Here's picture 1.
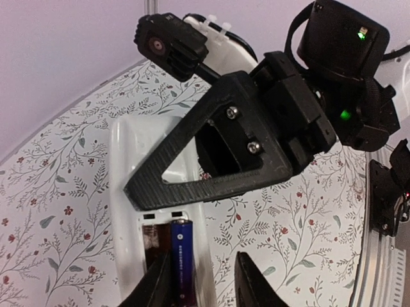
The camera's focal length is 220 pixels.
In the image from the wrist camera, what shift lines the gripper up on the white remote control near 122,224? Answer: left by 37 millimetres, then up by 18 millimetres
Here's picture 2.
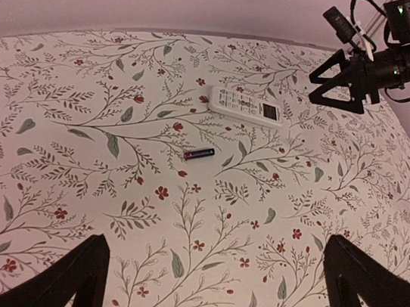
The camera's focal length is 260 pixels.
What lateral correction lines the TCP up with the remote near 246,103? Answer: right by 48 millimetres
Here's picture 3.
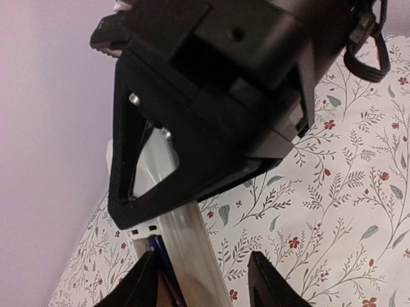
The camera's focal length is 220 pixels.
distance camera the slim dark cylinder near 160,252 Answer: 94 millimetres
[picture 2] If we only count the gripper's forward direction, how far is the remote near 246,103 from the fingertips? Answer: 331 millimetres
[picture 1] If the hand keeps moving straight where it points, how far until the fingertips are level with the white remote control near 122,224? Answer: 7 millimetres
